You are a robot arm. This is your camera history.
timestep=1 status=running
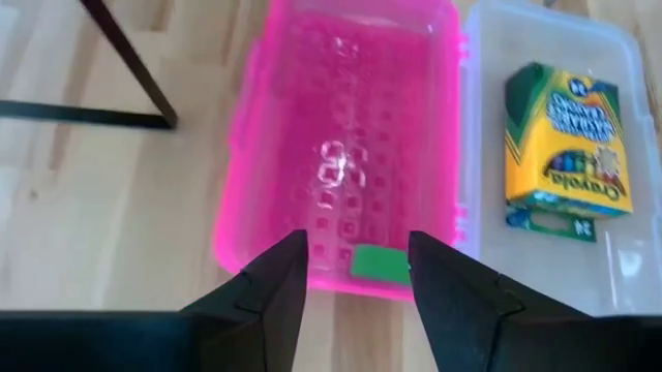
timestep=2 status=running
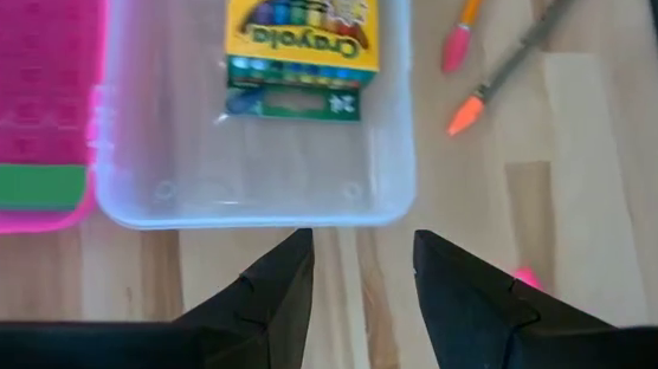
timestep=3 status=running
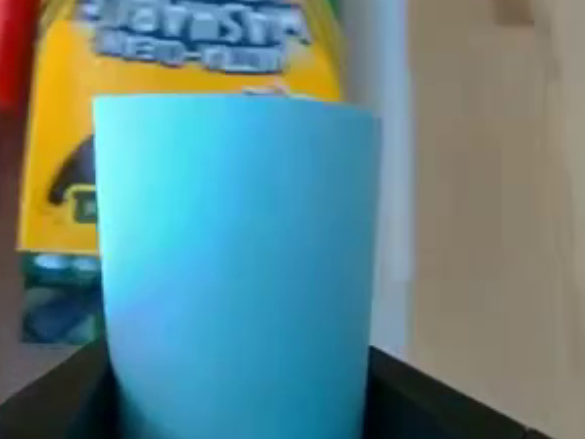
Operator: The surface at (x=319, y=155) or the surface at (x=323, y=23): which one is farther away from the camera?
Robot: the surface at (x=323, y=23)
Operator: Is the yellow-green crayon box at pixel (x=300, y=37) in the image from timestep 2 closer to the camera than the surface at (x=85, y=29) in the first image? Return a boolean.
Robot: true
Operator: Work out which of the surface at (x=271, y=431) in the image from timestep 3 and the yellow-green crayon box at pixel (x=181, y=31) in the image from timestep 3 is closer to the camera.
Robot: the surface at (x=271, y=431) in the image from timestep 3
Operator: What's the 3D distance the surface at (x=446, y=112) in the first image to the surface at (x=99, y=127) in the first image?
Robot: 23 centimetres
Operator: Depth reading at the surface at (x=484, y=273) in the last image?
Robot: 19 centimetres
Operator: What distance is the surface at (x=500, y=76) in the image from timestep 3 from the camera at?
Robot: 21 centimetres
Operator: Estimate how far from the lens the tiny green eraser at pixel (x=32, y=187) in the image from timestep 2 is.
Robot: 17 centimetres
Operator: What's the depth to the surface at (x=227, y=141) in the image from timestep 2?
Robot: 20 centimetres
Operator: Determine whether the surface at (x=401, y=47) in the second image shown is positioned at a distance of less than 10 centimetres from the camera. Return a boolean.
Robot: false
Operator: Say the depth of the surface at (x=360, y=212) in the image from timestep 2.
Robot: 20 centimetres
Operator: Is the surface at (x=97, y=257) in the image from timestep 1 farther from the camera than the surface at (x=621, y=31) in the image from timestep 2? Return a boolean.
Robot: false
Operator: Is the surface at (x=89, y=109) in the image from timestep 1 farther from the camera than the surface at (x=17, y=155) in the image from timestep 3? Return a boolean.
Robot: true
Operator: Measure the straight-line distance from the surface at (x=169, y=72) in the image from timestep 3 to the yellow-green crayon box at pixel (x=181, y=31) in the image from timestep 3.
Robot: 1 centimetre
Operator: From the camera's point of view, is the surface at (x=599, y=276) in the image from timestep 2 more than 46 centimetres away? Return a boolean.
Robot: false
